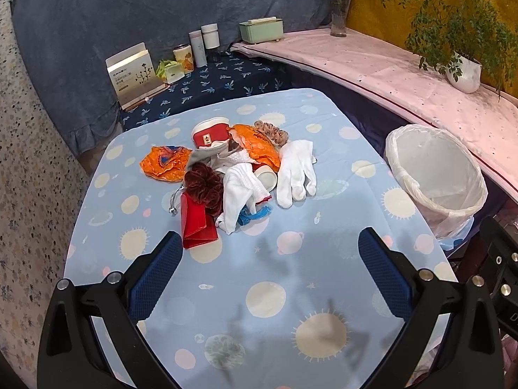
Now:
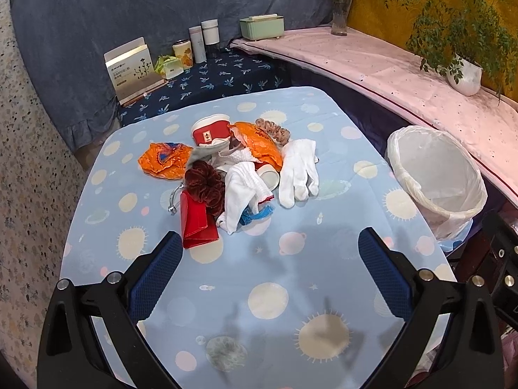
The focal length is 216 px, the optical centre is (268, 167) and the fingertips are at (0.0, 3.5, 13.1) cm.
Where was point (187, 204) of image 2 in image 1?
[187, 205]
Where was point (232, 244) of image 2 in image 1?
[231, 244]
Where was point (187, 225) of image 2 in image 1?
[186, 225]
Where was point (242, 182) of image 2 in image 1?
[240, 183]
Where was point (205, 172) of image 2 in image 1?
[204, 174]
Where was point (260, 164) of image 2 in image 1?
[258, 166]
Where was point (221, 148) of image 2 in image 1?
[220, 150]
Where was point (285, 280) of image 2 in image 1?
[283, 280]
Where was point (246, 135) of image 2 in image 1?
[245, 137]
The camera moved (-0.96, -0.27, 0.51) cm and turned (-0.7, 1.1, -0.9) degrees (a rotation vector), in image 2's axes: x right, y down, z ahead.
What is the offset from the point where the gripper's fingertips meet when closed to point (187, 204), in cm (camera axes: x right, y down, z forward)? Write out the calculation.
Match in image 1: (187, 205)
Lens distortion: small
With the camera's turn undone = (187, 205) rotated by (0.7, -1.1, 0.9) degrees = (182, 201)
Parallax in x = 182 − 187 = -5 px, too small to triangulate
Depth ≈ 29.2 cm
Right of the camera ≈ -11.6 cm
Down from the camera ≈ 5.4 cm
Offset = (right, down, depth) − fingertips = (-11.6, 5.4, 29.2) − (0.0, 3.5, 13.1) = (-11.6, 1.9, 16.1) cm
Between the fingers? no
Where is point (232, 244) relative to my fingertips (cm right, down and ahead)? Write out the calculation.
Match in image 1: (231, 244)
Lens distortion: small
With the camera's turn undone = (231, 244) rotated by (0.7, -1.1, 0.9) degrees = (226, 241)
Parallax in x = 226 − 232 = -6 px, too small to triangulate
Depth ≈ 28.6 cm
Right of the camera ≈ -5.0 cm
Down from the camera ≈ 10.8 cm
Offset = (right, down, depth) − fingertips = (-5.0, 10.8, 28.6) − (0.0, 3.5, 13.1) = (-5.0, 7.3, 15.5) cm
Between the fingers? no
